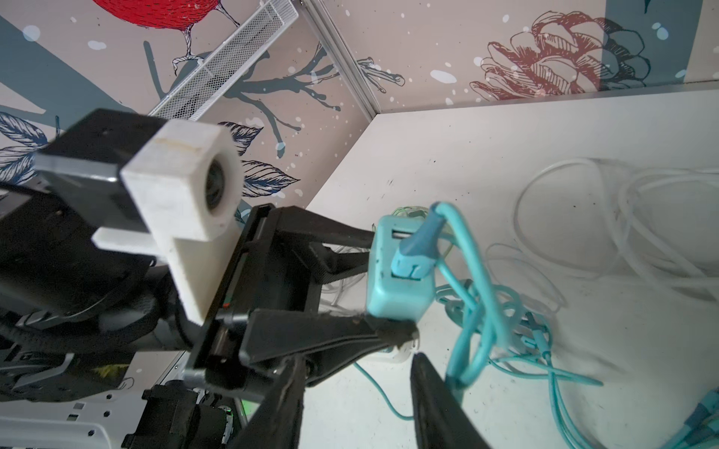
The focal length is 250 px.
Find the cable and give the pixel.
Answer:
(480,275)

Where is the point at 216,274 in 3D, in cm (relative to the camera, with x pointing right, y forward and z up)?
(-7.3, 13.0, -2.6)

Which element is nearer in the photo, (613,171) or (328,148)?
(613,171)

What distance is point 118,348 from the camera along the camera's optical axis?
167mm

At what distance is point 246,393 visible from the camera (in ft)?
0.41

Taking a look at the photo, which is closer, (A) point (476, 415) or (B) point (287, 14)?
(A) point (476, 415)

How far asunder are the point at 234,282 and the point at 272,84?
64.2 centimetres

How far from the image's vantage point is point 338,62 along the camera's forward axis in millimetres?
722

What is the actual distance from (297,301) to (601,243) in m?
0.34

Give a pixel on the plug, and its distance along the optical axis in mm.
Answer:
(397, 280), 104 mm

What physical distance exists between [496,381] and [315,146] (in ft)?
2.19

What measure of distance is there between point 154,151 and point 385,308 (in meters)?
0.10

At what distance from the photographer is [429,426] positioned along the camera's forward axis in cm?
7.2

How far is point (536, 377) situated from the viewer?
0.25 m

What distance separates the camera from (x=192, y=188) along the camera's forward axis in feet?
0.25

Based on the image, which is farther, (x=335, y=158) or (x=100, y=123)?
(x=335, y=158)

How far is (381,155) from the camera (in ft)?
2.09

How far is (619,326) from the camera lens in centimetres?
24.0

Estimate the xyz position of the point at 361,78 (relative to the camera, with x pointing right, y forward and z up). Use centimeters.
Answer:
(0.9, 74.6, 39.4)
